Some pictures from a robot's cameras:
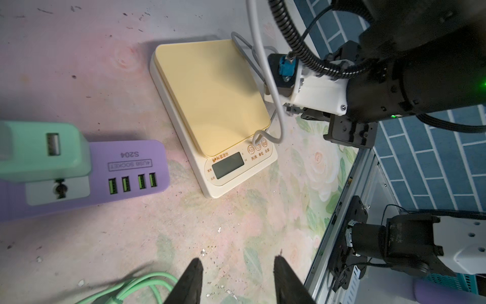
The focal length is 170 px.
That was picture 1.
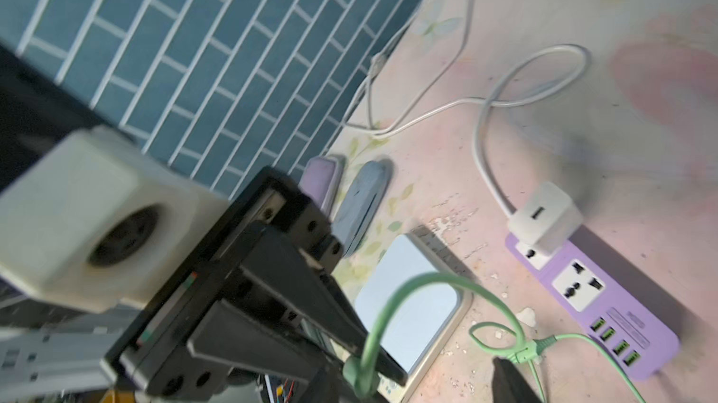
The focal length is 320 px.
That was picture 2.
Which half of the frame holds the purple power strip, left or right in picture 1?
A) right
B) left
B
